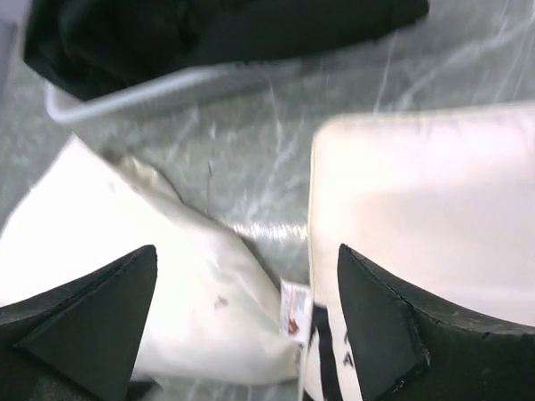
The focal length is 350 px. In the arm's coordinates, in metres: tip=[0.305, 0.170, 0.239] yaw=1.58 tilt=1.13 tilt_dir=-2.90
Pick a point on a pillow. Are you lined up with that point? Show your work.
Pillow: at (428, 204)
Going straight down, the gripper lands at: (353, 271)
Gap right in the image ≈ 0.073 m
Gap up in the image ≈ 0.045 m
Image right, in the arm's axes = (cos(yaw), sin(yaw)) = (cos(1.58), sin(1.58)) = (-0.009, 1.000)
Image up, in the arm's axes = (-sin(yaw), cos(yaw)) = (-1.000, -0.009)
Move = gap right · image right + gap up · image up = 0.073 · (-0.009, 1.000) + 0.045 · (-1.000, -0.009) = (-0.046, 0.073) m
Goal = tip + move = (0.305, 0.170) + (-0.046, 0.073) = (0.259, 0.243) m
Length of the move = √((-0.046)² + 0.073²) = 0.086 m
Lined up (within 0.02 m)? 0.086 ≥ 0.02, so no
